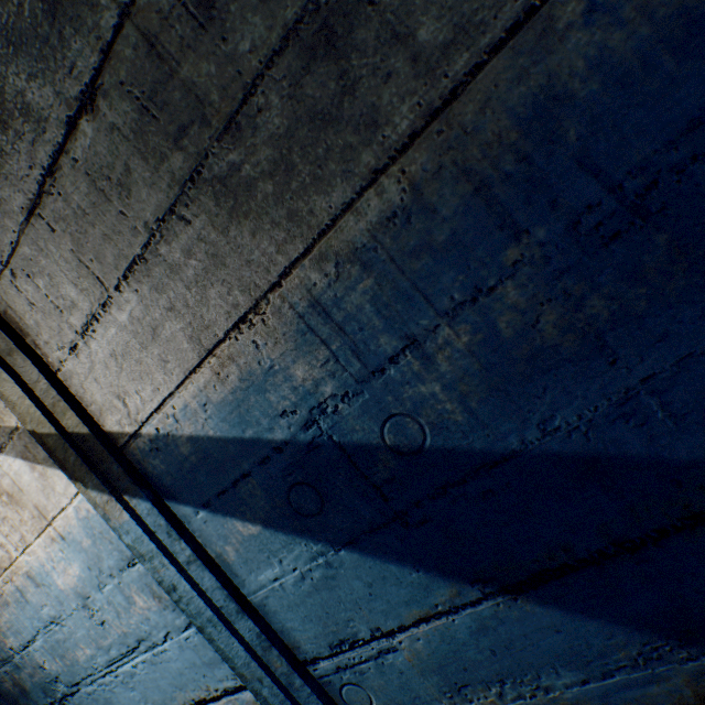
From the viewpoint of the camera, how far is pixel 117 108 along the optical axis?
878mm

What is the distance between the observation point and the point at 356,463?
0.95 m

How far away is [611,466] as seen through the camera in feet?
2.51

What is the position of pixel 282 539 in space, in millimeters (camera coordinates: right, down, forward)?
(-217, 579, 1094)

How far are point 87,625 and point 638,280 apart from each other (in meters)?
2.35

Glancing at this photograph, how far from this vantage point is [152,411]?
1116 mm

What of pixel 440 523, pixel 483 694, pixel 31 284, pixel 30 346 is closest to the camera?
pixel 440 523

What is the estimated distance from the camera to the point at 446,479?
884mm

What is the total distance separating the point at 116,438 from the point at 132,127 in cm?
95

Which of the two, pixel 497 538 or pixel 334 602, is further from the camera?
pixel 334 602

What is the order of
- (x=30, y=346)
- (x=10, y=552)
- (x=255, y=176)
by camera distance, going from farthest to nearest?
(x=10, y=552)
(x=30, y=346)
(x=255, y=176)

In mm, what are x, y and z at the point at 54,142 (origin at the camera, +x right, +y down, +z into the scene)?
(-798, -562, 944)

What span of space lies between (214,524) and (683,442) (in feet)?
4.18

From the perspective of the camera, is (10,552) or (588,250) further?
(10,552)

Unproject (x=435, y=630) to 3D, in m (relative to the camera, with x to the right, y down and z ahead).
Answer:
(0.24, 0.80, 1.01)

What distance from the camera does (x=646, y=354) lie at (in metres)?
0.69

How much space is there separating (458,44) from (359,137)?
0.23m

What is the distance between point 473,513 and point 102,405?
47.0 inches

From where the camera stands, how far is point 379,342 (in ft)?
2.77

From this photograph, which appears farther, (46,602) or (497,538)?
(46,602)

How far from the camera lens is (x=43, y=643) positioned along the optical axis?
172 centimetres

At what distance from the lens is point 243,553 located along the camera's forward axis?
1.16 meters

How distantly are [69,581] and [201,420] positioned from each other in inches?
45.7
